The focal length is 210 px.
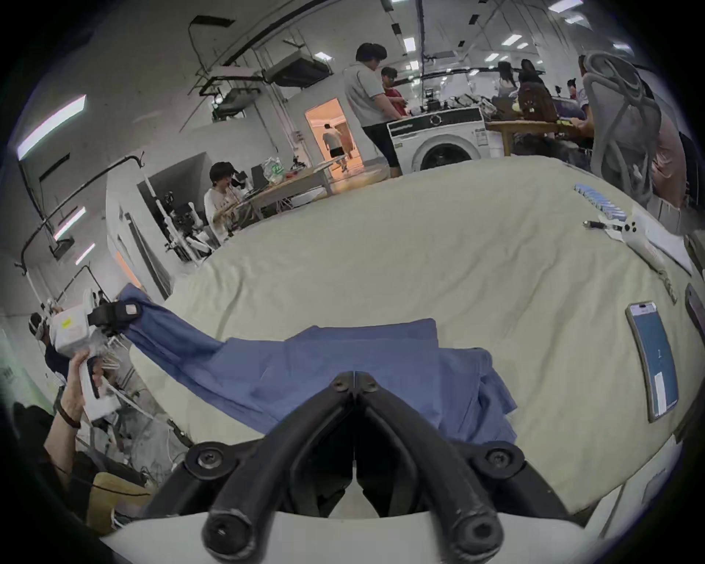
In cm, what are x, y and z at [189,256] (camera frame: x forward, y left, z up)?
(303.6, 296.7, 46.4)

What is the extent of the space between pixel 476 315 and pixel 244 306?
441mm

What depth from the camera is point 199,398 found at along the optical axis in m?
0.256

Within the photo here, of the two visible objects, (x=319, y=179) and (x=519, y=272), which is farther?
(x=319, y=179)

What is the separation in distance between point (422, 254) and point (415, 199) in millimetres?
311

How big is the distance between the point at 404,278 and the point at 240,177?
13.271ft

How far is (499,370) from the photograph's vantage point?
0.510 ft

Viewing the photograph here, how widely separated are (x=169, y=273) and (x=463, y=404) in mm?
4404

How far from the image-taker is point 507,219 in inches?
12.86

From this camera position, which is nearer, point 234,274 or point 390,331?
point 390,331

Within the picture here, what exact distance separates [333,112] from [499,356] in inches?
263.79

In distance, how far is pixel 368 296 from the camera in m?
0.310

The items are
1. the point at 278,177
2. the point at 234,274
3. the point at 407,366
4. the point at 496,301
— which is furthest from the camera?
the point at 278,177

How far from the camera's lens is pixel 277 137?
4.806 m

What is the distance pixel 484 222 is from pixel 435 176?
1.599 feet

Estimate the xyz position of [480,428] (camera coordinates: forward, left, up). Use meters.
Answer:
(0.113, -0.097, -0.111)

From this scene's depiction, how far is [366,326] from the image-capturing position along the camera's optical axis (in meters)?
0.262

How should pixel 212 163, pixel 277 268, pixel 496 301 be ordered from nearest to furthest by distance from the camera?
1. pixel 496 301
2. pixel 277 268
3. pixel 212 163

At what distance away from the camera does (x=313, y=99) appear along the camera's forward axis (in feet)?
14.506

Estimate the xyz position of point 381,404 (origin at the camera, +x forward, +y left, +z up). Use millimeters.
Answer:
(76, -12, -51)

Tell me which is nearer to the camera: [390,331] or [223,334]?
[390,331]

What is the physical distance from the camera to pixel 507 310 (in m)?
0.197

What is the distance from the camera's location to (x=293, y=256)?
1.783 ft
